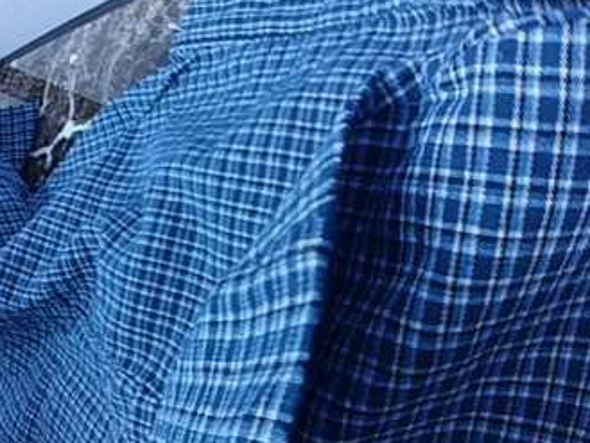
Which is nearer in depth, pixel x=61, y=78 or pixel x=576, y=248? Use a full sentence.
Pixel x=61, y=78 and pixel x=576, y=248 differ in depth, and the closer of them is pixel x=576, y=248.
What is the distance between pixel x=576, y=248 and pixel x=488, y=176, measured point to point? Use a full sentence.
From pixel x=576, y=248 to pixel x=488, y=176 it is 0.9in.
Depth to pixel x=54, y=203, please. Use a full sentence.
The distance from the camera to pixel x=54, y=203 is 11.3in.
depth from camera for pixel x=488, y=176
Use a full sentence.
From the lens, pixel x=488, y=176 is about 3.9in away.
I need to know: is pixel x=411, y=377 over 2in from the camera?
Yes.
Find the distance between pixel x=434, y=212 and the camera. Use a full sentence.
The depth at pixel x=434, y=212 is 4.1in.
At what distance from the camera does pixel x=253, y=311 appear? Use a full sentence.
Pixel x=253, y=311 lies at roughly 4.1in from the camera.
